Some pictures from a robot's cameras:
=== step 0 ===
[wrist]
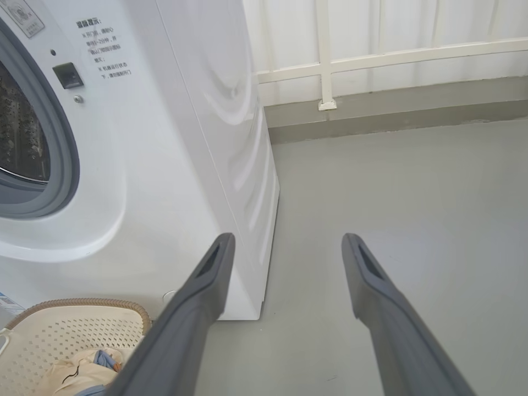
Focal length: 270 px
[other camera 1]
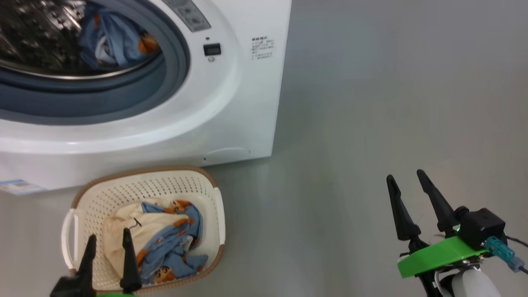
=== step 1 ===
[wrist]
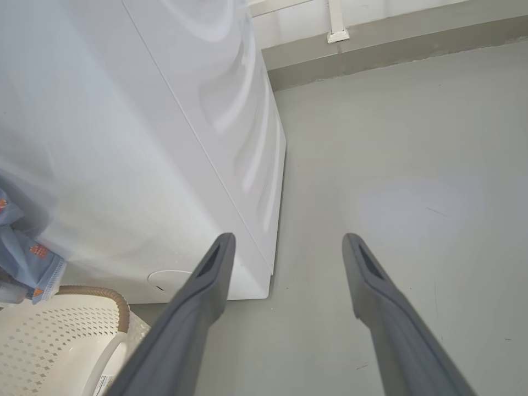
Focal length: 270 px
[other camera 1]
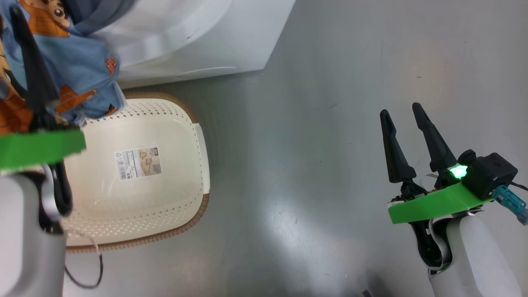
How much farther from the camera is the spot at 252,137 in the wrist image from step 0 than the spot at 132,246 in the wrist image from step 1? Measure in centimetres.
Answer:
20.0 cm.
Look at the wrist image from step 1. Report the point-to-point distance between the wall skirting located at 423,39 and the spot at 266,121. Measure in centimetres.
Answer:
58.2 cm.
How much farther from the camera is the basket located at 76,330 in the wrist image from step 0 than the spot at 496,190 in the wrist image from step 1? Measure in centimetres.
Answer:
11.0 cm.
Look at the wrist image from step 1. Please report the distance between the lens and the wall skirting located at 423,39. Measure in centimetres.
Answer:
72.5 cm.
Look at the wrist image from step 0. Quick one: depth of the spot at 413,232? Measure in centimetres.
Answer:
58.3 cm.
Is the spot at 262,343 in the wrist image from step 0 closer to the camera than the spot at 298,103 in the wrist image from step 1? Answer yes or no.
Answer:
Yes.
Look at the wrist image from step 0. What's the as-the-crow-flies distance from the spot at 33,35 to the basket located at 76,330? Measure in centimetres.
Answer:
50.7 cm.
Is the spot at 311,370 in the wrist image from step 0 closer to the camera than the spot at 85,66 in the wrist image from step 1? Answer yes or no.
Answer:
No.
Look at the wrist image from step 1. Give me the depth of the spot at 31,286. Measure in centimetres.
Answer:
33.3 cm.
